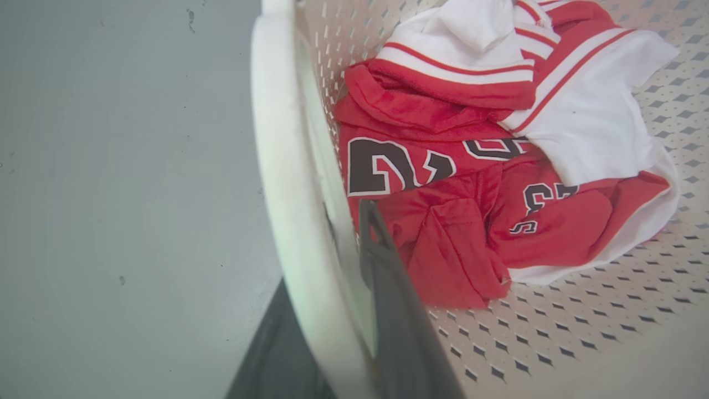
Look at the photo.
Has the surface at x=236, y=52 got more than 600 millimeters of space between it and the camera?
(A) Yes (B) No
(B) No
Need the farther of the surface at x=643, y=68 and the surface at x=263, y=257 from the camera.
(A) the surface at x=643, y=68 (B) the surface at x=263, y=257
(B) the surface at x=263, y=257
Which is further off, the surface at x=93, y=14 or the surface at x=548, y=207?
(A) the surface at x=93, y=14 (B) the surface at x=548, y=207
(A) the surface at x=93, y=14
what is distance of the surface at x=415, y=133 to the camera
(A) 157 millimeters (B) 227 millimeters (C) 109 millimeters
(B) 227 millimeters
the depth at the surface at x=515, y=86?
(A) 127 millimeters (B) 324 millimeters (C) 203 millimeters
(C) 203 millimeters
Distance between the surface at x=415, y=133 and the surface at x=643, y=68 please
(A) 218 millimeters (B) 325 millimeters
(A) 218 millimeters
